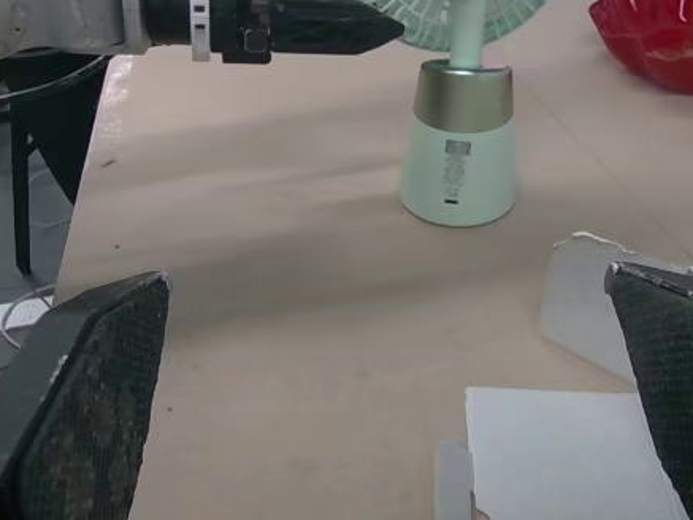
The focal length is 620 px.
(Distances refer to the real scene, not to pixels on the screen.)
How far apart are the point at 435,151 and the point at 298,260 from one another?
109 millimetres

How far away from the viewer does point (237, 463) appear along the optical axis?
0.29 m

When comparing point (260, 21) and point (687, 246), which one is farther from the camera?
point (687, 246)

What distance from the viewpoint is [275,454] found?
0.960 ft

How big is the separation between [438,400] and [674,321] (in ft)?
0.77

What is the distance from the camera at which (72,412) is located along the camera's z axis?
0.07m

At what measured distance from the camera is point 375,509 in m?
0.27

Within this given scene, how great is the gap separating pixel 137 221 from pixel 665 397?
401mm

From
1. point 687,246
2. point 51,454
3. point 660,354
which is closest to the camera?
point 51,454

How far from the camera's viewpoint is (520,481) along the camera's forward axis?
0.903 feet

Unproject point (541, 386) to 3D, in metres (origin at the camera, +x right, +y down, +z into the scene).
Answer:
(0.097, 0.062, 0.312)

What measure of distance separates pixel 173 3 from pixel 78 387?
306mm

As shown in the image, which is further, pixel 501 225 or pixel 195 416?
pixel 501 225

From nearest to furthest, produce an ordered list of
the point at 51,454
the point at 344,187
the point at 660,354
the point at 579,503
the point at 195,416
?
the point at 51,454 → the point at 660,354 → the point at 579,503 → the point at 195,416 → the point at 344,187

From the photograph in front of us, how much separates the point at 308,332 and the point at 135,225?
0.539ft

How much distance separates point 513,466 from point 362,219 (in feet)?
0.64

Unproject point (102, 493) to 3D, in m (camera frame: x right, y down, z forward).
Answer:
(-0.028, 0.027, 0.072)

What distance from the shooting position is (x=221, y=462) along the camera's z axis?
29.0 centimetres

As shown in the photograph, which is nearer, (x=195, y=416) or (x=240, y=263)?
(x=195, y=416)

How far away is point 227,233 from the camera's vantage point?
0.42 m

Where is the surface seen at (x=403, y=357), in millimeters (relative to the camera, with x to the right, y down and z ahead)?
(30, 51, 331)

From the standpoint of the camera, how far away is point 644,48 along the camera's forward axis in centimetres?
52.0

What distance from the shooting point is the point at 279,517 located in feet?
0.88
